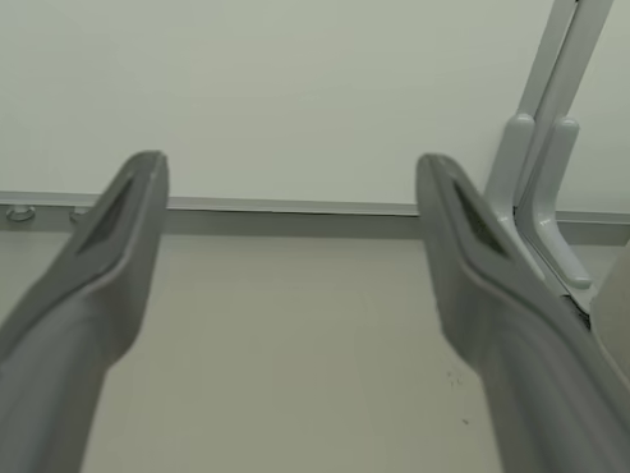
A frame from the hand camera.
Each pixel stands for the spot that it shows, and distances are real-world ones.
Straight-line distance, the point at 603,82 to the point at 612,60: 1.3 inches.
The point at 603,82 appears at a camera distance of 33.8 inches.
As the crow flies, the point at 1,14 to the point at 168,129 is 9.3 inches.
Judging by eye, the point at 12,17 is 25.6 inches from the camera.
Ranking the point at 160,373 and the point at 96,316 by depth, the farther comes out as the point at 160,373.
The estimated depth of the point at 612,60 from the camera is 33.0 inches.
